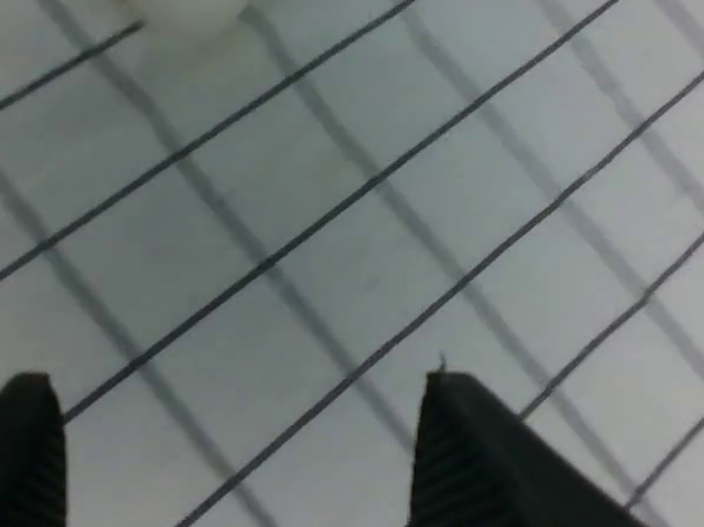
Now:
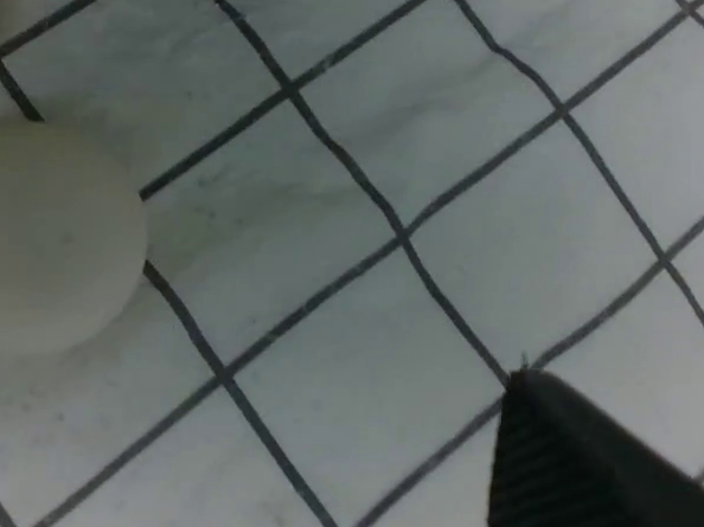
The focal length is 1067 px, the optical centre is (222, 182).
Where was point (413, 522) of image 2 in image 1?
[412, 179]
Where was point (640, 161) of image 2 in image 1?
out of view
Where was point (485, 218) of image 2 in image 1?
[448, 4]
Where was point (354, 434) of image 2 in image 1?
[373, 124]
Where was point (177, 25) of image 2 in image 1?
out of view
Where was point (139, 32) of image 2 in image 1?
out of view
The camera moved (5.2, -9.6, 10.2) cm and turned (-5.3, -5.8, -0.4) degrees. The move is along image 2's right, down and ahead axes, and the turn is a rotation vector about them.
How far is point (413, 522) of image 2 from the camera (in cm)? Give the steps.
Match in image 1: (412, 179)
Lens distortion: small
Without the rotation = (412, 179) rotated by (5.3, 5.8, 0.4) degrees = (527, 80)
Disparity in y = 80 - 522 = -442 px
Pixels from centre = 80 - 182 = -102 px
Depth = (focal length · move down - pixels from centre · move ahead) / disparity = (1067 · (-9.6) - (-102) · 10.2) / (-442) = (-10243.2 - (-1040.4)) / (-442) = -9202.8 / (-442) = 20.8 cm
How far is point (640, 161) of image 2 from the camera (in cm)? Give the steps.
Match in image 1: out of view, so can't triangulate
Depth by eye ≈ 24.3 cm
